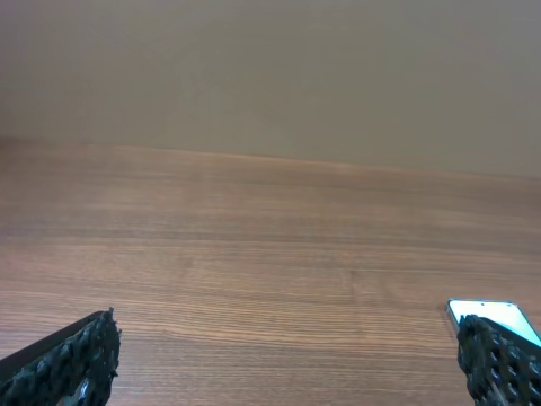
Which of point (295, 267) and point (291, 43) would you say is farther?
point (291, 43)

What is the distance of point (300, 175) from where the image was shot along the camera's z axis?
57.5 centimetres

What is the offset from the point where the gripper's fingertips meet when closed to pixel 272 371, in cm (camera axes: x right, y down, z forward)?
(-0.4, 9.5, 18.4)

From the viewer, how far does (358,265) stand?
0.392m

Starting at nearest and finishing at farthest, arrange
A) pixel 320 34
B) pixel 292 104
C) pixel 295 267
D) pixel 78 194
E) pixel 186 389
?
pixel 186 389, pixel 295 267, pixel 78 194, pixel 320 34, pixel 292 104

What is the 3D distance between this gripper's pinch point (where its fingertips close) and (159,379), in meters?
0.217

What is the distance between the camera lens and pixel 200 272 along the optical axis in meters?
0.373

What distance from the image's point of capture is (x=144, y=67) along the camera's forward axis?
57.2 cm

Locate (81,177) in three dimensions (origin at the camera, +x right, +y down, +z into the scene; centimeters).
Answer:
(-26.5, -3.6, 53.3)

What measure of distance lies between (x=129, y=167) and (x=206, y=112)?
0.489 ft

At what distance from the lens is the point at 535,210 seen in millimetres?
521

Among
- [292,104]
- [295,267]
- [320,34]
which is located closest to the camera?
[295,267]

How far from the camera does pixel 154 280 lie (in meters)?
0.361

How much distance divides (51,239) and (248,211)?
22.1 cm

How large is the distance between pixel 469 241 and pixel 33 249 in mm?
496

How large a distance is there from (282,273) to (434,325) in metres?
0.153

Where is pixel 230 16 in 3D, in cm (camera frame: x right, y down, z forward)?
(-5.7, -26.7, 52.7)

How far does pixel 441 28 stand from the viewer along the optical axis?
1.688ft

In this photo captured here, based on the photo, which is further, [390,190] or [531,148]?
[531,148]

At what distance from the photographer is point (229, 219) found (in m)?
0.460

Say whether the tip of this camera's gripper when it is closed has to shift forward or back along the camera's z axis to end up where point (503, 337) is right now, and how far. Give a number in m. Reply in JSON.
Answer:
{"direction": "back", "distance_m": 0.018}

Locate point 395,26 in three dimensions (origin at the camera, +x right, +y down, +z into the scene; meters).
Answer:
(0.181, -0.257, 0.517)

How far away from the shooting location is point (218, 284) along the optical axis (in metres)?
0.359

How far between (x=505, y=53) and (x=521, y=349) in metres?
0.605

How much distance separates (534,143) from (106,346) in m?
0.721

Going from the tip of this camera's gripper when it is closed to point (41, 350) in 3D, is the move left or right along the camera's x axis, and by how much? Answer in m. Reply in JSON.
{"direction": "left", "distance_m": 0.050}

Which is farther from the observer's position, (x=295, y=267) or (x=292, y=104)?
(x=292, y=104)
